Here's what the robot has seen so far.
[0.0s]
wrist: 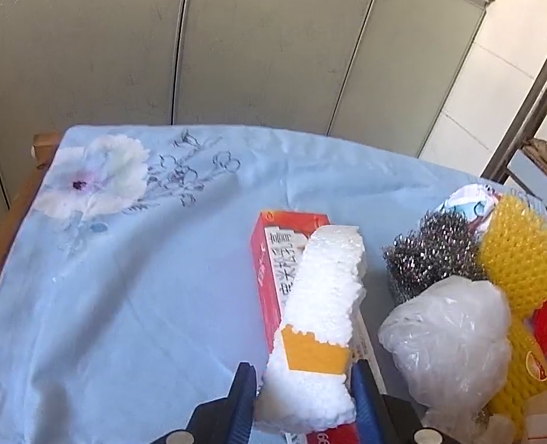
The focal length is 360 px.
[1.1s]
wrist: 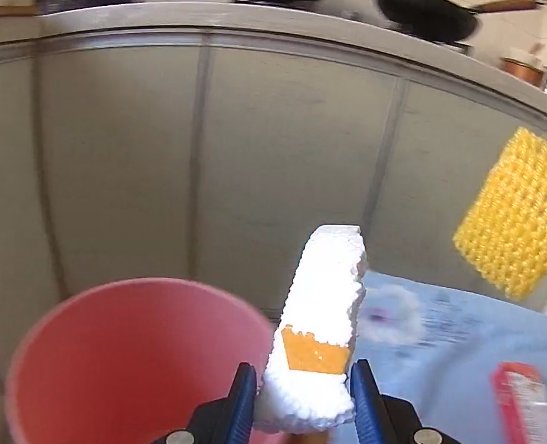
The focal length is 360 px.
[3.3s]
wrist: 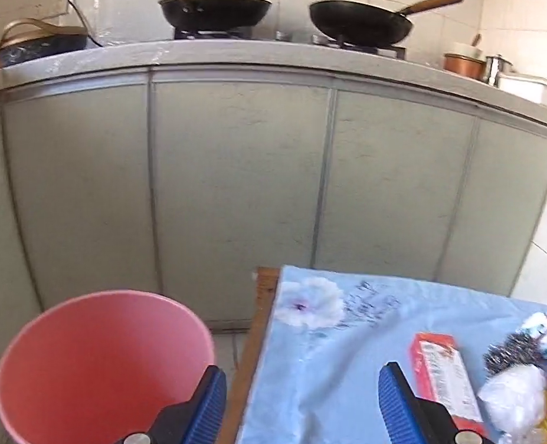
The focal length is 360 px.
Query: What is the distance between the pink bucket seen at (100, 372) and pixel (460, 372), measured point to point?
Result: 0.407 m
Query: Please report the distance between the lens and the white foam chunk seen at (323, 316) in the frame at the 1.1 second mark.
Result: 0.137 m
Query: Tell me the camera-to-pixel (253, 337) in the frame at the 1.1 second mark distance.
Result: 0.307 m
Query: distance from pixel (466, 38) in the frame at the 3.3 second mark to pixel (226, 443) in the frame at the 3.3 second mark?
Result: 1.626 m
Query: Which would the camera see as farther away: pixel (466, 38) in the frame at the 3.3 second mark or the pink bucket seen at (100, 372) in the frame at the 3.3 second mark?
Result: Pixel (466, 38) in the frame at the 3.3 second mark
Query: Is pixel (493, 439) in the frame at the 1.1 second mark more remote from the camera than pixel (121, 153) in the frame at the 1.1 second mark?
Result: No
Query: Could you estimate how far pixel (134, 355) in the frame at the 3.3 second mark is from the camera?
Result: 0.401 m
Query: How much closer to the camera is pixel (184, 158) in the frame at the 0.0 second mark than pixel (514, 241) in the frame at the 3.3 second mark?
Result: 0.741 m
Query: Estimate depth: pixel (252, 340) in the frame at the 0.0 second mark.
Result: 0.170 m
